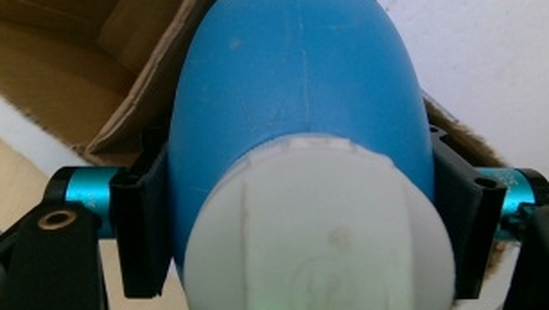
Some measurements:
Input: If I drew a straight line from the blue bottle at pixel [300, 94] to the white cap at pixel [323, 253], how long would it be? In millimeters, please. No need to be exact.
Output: 34
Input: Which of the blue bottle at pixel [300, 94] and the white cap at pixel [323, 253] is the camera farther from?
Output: blue bottle
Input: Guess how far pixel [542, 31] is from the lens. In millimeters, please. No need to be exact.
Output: 284
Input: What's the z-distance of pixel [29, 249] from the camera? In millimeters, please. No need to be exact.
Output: 61
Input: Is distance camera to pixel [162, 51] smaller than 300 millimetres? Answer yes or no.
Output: Yes
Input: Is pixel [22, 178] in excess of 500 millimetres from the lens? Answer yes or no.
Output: No
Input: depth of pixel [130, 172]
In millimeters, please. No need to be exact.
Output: 81
